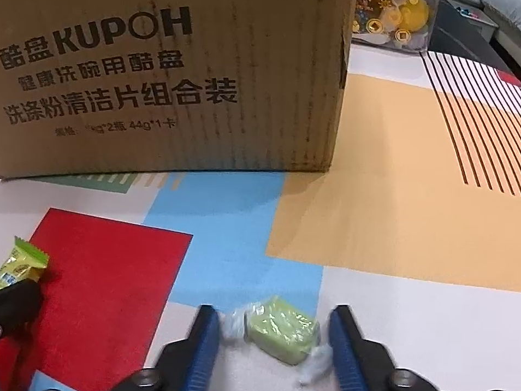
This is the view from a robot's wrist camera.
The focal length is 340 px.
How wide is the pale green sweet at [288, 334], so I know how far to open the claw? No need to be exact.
1 in
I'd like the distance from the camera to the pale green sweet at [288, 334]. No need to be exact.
4 in
